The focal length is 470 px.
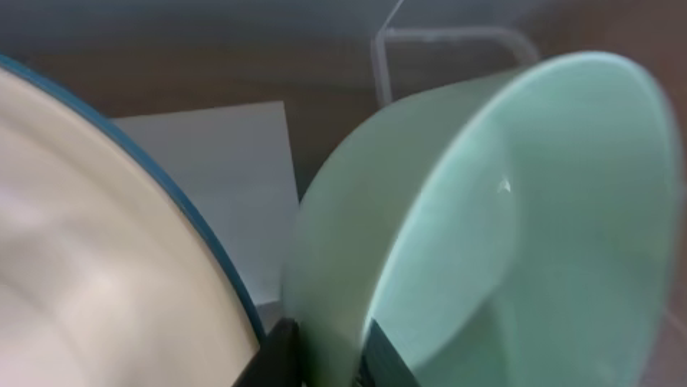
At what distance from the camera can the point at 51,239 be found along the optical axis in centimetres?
12.4

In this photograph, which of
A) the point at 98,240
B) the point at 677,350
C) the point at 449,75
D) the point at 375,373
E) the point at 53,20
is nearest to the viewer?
the point at 375,373

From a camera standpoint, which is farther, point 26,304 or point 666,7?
point 666,7

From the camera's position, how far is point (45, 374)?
13.2 centimetres

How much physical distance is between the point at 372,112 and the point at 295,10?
5.1cm

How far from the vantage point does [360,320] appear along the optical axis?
0.263ft

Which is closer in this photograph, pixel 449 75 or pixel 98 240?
pixel 98 240

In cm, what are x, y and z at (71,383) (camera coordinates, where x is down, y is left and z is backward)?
(5.5, 7.9, -13.4)

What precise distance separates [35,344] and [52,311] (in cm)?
1.1

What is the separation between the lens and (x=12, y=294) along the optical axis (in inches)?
5.09

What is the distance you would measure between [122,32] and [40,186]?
7.2 cm

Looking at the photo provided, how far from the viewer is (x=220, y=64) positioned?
0.171 m

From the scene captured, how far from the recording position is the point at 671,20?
0.238 meters

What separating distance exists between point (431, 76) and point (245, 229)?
0.099 m

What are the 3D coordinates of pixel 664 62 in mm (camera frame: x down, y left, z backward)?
(-66, -162, -235)

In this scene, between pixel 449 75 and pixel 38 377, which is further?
pixel 449 75

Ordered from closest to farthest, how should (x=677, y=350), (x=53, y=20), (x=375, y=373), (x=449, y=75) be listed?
(x=375, y=373), (x=53, y=20), (x=449, y=75), (x=677, y=350)

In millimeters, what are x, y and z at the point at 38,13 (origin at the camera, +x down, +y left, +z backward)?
(-61, 105, -153)

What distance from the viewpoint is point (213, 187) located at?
168 millimetres

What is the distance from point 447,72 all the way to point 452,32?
0.72 inches

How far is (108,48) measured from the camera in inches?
6.28

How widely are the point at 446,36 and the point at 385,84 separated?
0.119 ft

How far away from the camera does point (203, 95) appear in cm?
16.8
